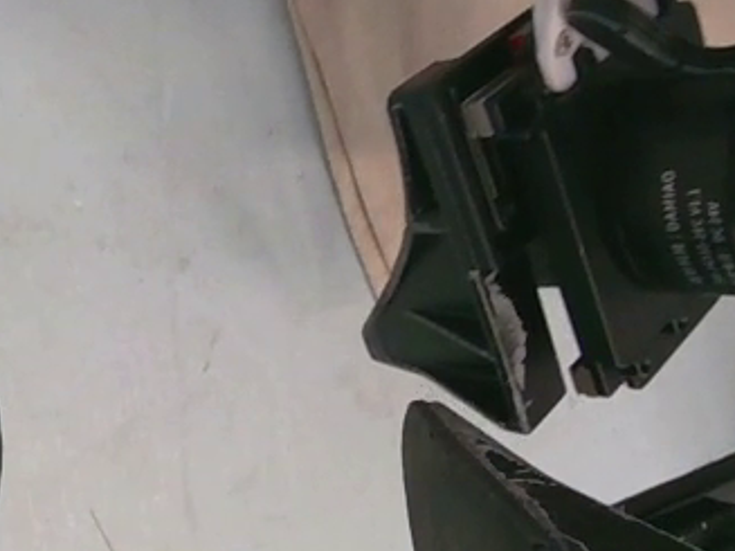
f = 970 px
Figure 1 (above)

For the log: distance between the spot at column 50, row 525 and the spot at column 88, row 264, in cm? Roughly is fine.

The distance of the spot at column 50, row 525 from the spot at column 88, row 264 is about 8 cm.

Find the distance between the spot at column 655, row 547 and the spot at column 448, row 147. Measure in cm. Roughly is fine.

The straight-line distance between the spot at column 655, row 547 and the spot at column 448, row 147 is 15 cm.

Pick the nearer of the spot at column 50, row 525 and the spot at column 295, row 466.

Comparing the spot at column 50, row 525 and the spot at column 295, row 466, the smaller distance from the camera belongs to the spot at column 50, row 525.

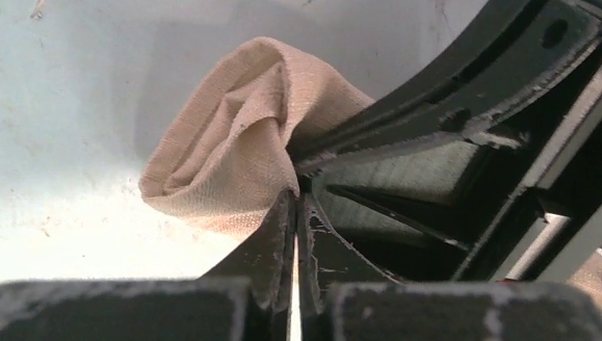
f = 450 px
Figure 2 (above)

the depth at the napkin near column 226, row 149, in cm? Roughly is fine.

From the viewpoint of this photo, the napkin near column 226, row 149 is 14 cm away.

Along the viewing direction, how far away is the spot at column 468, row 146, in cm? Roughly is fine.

The spot at column 468, row 146 has a depth from the camera of 13 cm.

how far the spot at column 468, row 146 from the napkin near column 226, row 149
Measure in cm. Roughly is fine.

The vector from the spot at column 468, row 146 to the napkin near column 226, row 149 has a length of 7 cm.

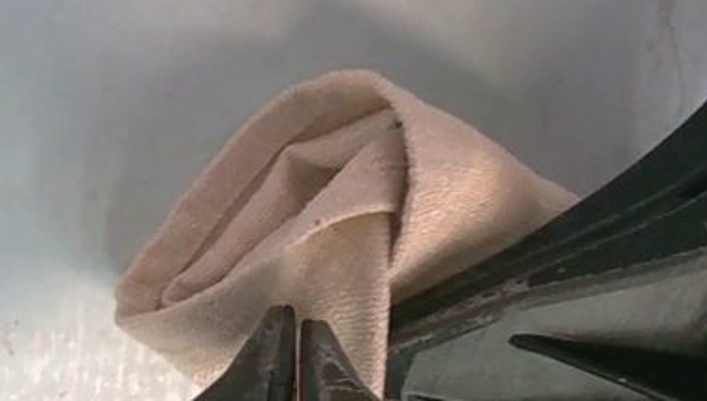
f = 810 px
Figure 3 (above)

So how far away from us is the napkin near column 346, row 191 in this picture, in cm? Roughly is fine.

The napkin near column 346, row 191 lies at roughly 15 cm from the camera.

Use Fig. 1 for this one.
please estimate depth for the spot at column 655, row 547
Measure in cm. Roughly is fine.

The z-distance from the camera to the spot at column 655, row 547 is 9 cm.

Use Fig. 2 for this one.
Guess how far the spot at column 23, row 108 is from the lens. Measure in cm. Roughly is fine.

The spot at column 23, row 108 lies at roughly 14 cm from the camera.

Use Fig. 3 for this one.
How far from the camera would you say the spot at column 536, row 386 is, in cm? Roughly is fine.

The spot at column 536, row 386 sits 17 cm from the camera.

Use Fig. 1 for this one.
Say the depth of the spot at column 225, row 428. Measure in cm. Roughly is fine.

The distance from the camera to the spot at column 225, row 428 comes out to 33 cm.

